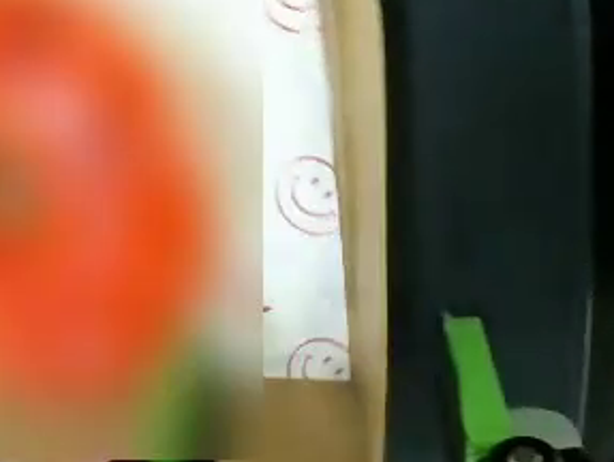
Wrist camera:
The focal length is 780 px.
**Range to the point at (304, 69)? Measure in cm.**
14.5

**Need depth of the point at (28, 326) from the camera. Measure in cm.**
15.2

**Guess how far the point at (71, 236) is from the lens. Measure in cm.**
14.7

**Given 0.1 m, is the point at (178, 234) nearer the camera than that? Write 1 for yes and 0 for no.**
0

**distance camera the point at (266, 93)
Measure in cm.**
14.6

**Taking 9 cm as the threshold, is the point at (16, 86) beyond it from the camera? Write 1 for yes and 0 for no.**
1

